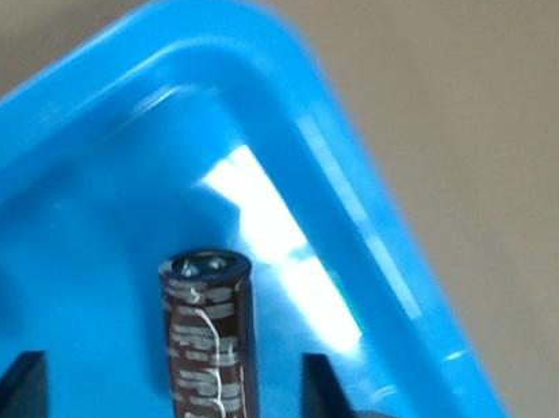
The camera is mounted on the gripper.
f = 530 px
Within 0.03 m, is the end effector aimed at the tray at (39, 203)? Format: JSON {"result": false}
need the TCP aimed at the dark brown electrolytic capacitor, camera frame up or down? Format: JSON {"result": "up"}
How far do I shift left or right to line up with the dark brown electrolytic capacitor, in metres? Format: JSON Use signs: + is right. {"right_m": 0.011}
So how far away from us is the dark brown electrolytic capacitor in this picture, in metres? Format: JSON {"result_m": 0.153}
